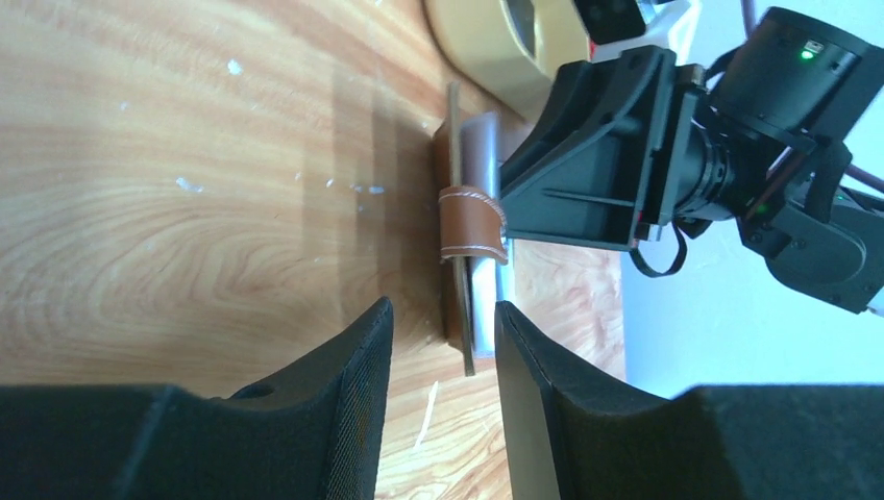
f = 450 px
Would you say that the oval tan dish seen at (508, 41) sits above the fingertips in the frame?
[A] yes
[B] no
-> [A]
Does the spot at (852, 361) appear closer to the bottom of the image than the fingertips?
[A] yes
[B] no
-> [A]
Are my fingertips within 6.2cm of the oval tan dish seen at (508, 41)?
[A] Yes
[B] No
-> [B]
